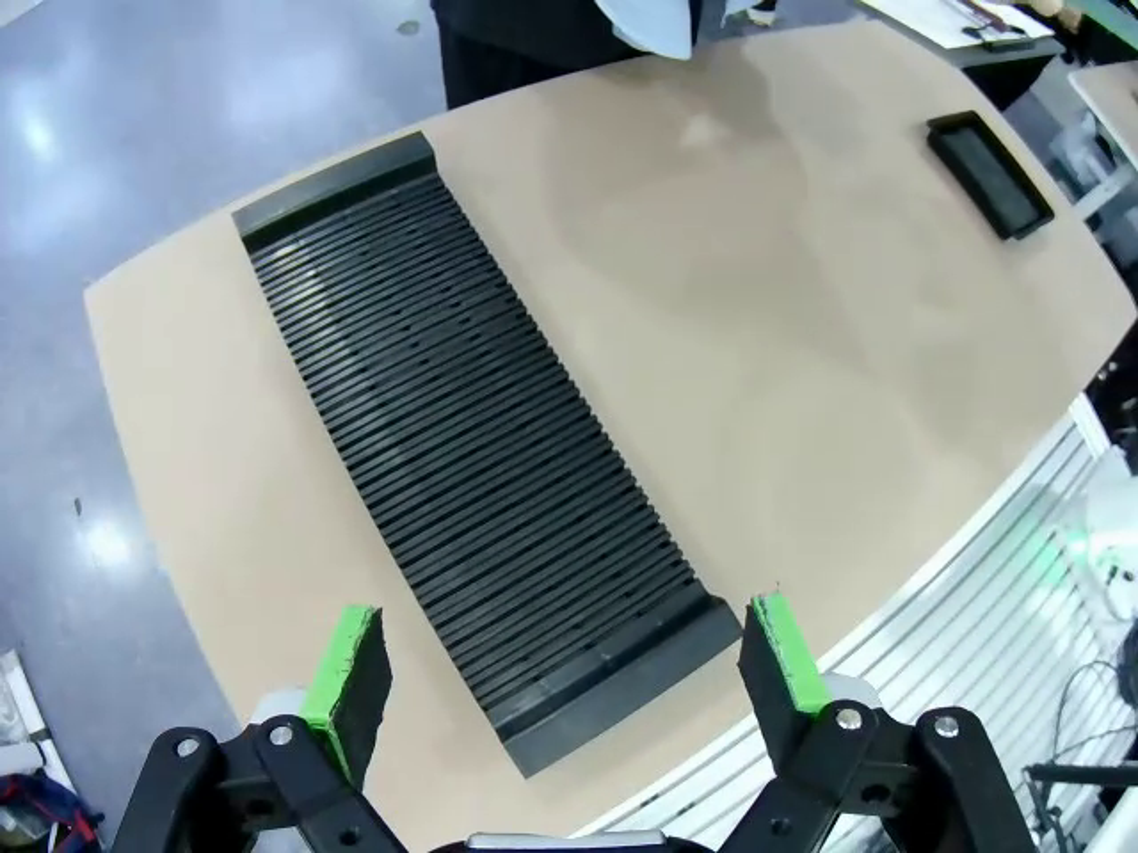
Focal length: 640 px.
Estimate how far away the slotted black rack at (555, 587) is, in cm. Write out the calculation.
Physical span ≈ 17.5 cm
Opposite edges: (367, 505), (569, 378)
Span in pixels = √((569 - 367)² + (505 - 378)²) = 239 px
Depth = focal length · physical span / span in pixels = 640 · 17.5 / 239 = 46.9 cm
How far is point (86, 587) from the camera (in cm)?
104.1
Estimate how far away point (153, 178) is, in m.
1.407
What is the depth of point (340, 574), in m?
0.432
